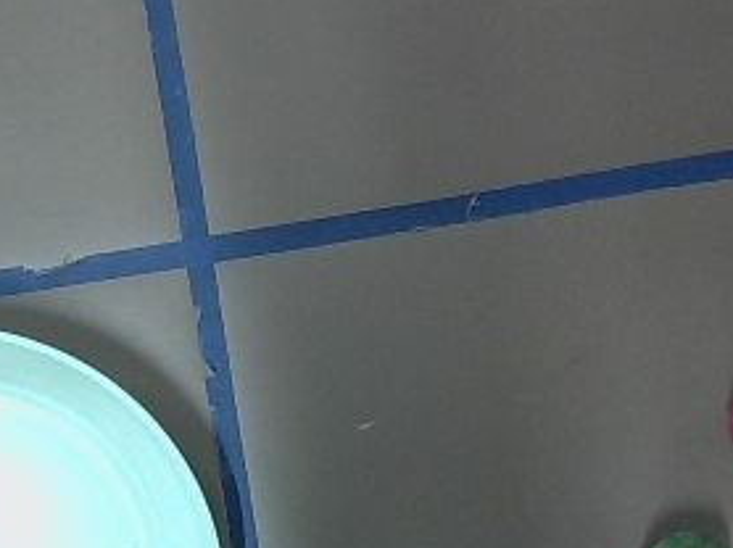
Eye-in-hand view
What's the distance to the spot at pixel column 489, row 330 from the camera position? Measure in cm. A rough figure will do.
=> approx. 45 cm
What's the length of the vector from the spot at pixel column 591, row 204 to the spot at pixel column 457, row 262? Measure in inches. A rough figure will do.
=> approx. 2 in
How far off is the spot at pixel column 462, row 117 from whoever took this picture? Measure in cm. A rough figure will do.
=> approx. 44 cm
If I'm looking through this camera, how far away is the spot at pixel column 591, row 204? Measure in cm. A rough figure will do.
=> approx. 45 cm
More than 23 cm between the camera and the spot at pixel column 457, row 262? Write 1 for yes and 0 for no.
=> 1
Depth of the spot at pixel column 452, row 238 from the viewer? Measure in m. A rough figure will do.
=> approx. 0.45 m
